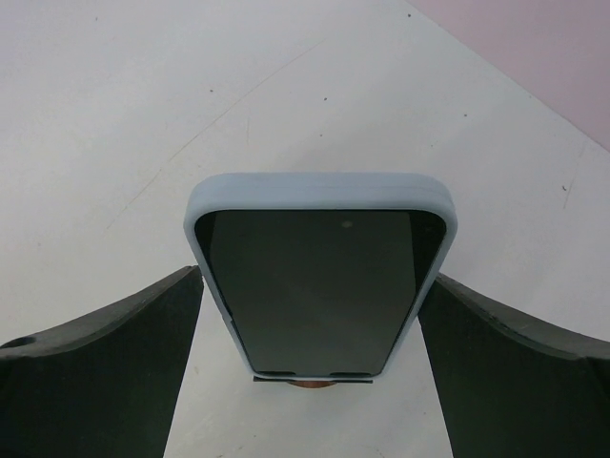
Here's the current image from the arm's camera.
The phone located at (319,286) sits 12 cm from the camera.
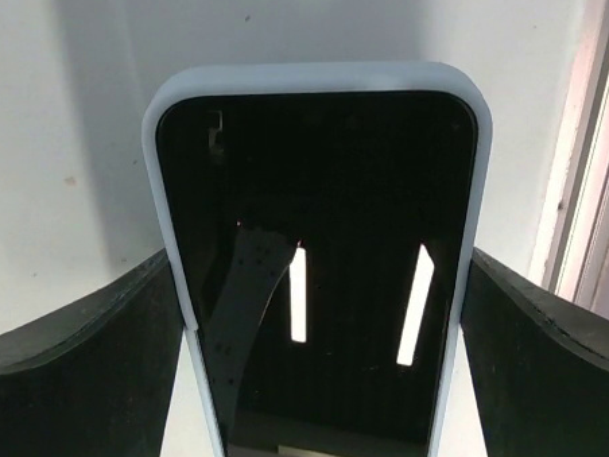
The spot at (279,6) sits 13 cm from the camera.
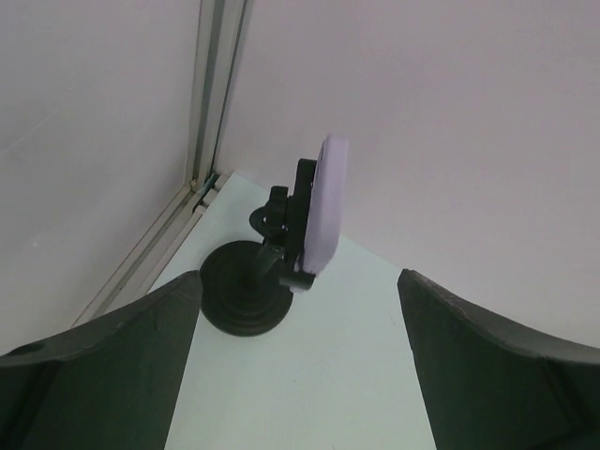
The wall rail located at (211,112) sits 39 cm from the camera.
